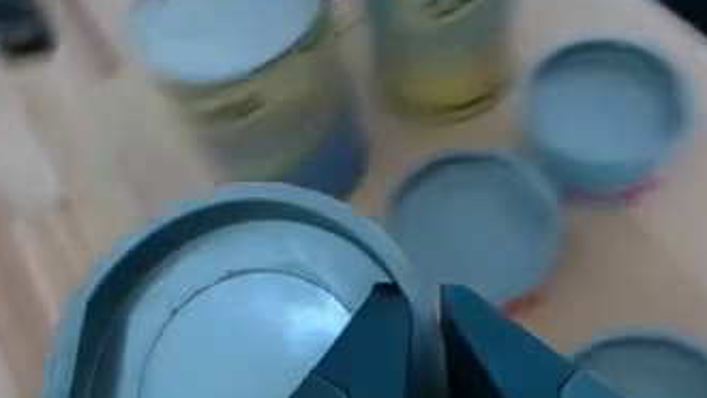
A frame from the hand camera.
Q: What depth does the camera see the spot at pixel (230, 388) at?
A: about 11.5 centimeters
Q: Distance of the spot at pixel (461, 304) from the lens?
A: about 9.7 centimeters
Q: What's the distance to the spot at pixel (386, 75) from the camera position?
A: about 30.5 centimeters
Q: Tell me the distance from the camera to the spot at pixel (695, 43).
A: about 31.1 centimeters
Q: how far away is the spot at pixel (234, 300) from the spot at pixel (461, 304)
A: about 4.2 centimeters
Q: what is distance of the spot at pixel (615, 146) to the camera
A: about 26.6 centimeters
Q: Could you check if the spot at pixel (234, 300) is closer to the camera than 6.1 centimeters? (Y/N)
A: N
